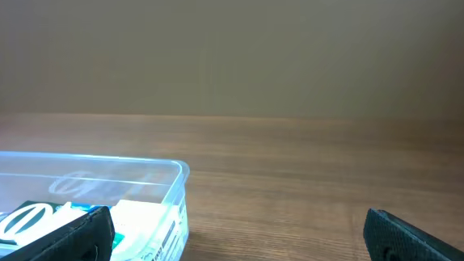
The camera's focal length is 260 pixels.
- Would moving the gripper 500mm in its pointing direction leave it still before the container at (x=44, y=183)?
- no
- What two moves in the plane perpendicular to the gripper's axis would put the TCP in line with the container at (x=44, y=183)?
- 255mm left; 131mm down
